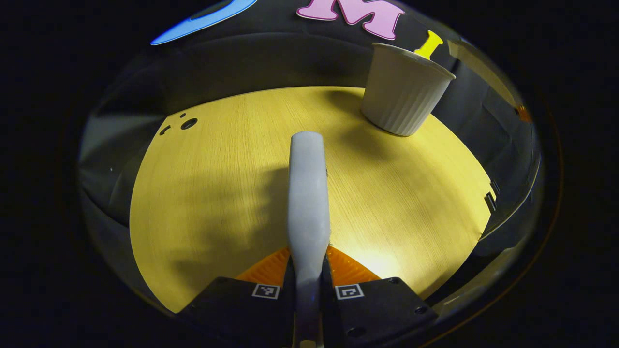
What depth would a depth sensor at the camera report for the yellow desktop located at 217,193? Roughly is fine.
The yellow desktop located at 217,193 sits about 203 mm away.
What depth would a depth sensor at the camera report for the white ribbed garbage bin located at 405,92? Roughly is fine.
The white ribbed garbage bin located at 405,92 sits about 213 mm away.
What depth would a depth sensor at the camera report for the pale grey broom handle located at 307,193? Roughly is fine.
The pale grey broom handle located at 307,193 sits about 122 mm away.
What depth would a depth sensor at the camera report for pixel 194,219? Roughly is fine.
Pixel 194,219 sits about 173 mm away.
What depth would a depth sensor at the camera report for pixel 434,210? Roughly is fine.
Pixel 434,210 sits about 218 mm away.
